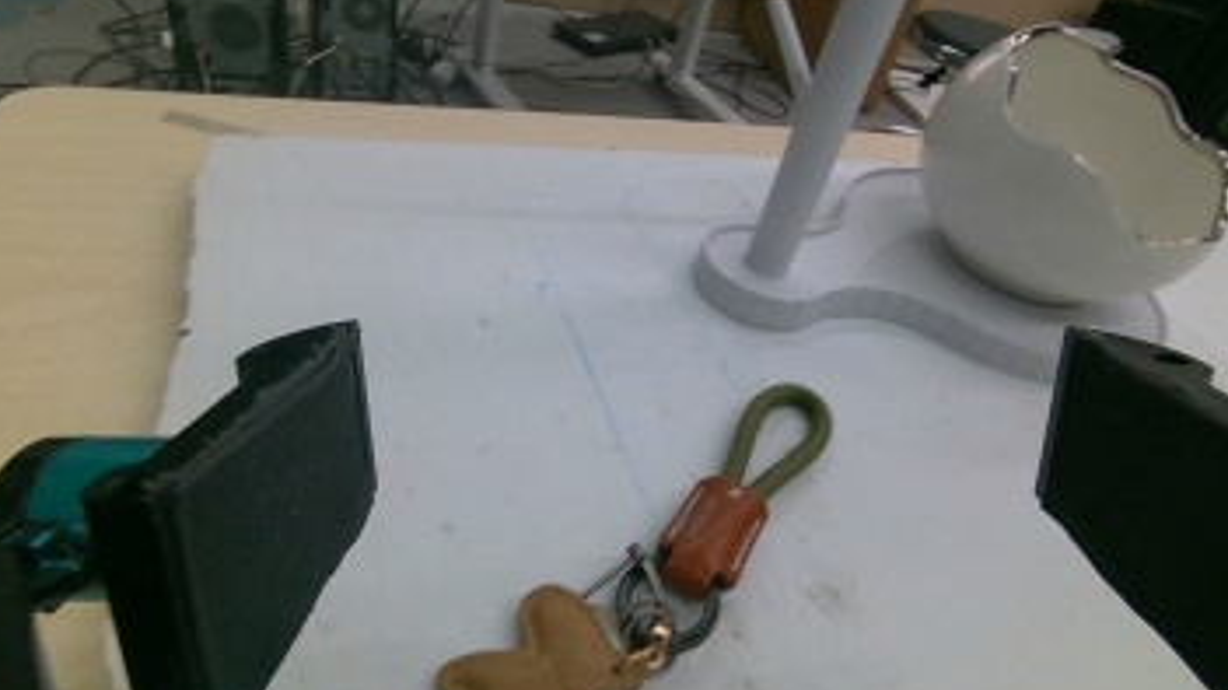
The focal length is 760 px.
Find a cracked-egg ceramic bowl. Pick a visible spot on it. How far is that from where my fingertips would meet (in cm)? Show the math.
Where the fingertips would meet: pixel (694, 368), depth ≈ 11.4 cm
Cracked-egg ceramic bowl: pixel (1079, 187), depth ≈ 30.0 cm
Ahead = object depth − fingertip depth = 30.0 − 11.4 = 18.6 cm
Right of the fingertips ≈ 16.9 cm
Down from the fingertips ≈ -6.0 cm
Total distance = √(ahead² + right² + down²) = √(18.6² + 16.9² + (-6.0)²) = 25.8 cm
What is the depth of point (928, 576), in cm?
23.6
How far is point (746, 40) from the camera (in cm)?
268.1
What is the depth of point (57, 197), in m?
0.310
